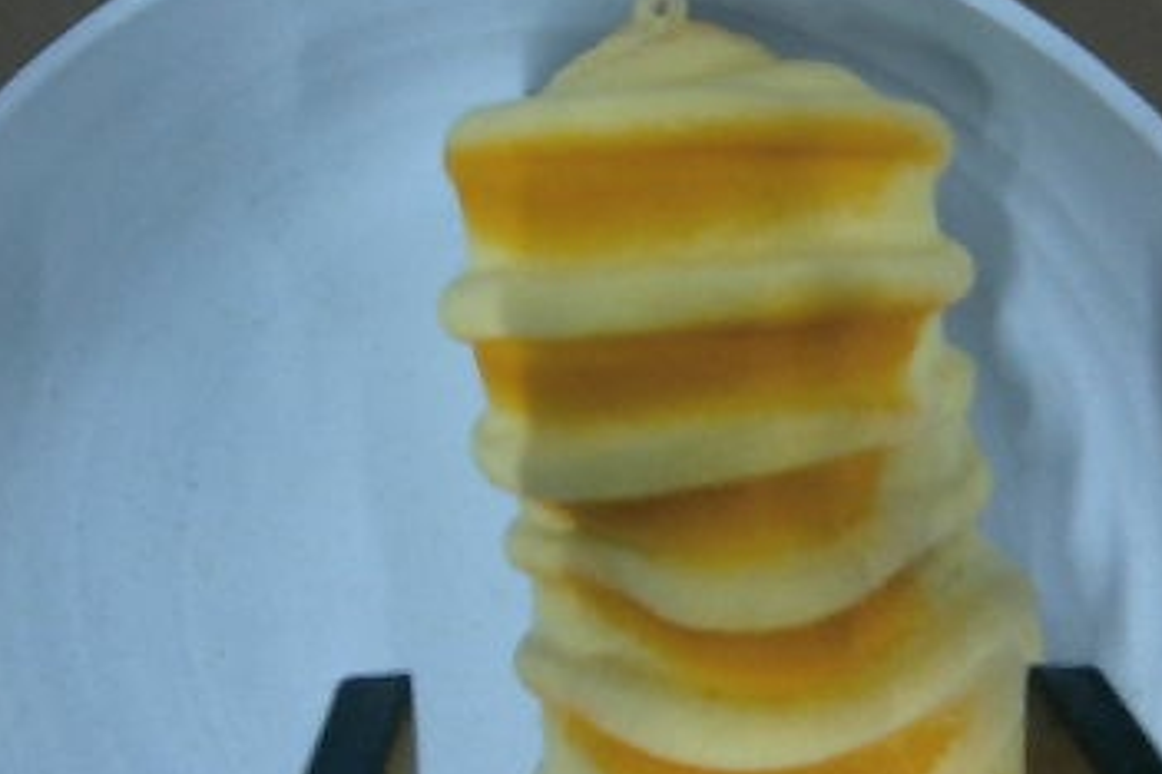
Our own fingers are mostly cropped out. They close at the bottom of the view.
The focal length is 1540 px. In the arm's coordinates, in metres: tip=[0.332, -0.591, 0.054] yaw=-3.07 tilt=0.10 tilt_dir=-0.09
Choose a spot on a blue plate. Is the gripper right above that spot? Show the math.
Blue plate: at (100, 487)
Spot straight below the gripper: (718, 707)
Error right in the image ≈ -0.089 m
Error up in the image ≈ 0.011 m
Image right, in the arm's axes = (cos(yaw), sin(yaw)) = (cos(-3.07), sin(-3.07)) = (-0.997, -0.072)
Image up, in the arm's axes = (-sin(yaw), cos(yaw)) = (0.072, -0.997)
Move = error right × image right + error up × image up = -0.089 × (-0.997, -0.072) + 0.011 × (0.072, -0.997) = (0.090, -0.005) m
New position = tip + move = (0.332, -0.591) + (0.090, -0.005) = (0.422, -0.596) m
Length of the move = √(0.090² + (-0.005)²) = 0.090 m
Lined up (within 0.02 m)? 0.090 ≥ 0.02, so no
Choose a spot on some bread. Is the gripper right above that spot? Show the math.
Bread: at (710, 395)
Spot straight below the gripper: (718, 707)
Error right in the image ≈ 0.000 m
Error up in the image ≈ 0.035 m
Image right, in the arm's axes = (cos(yaw), sin(yaw)) = (cos(-3.07), sin(-3.07)) = (-0.997, -0.072)
Image up, in the arm's axes = (-sin(yaw), cos(yaw)) = (0.072, -0.997)
Move = error right × image right + error up × image up = 0.000 × (-0.997, -0.072) + 0.035 × (0.072, -0.997) = (0.003, -0.035) m
New position = tip + move = (0.332, -0.591) + (0.003, -0.035) = (0.335, -0.626) m
Length of the move = √(0.003² + (-0.035)²) = 0.035 m
Lined up (within 0.02 m)? 0.035 ≥ 0.02, so no
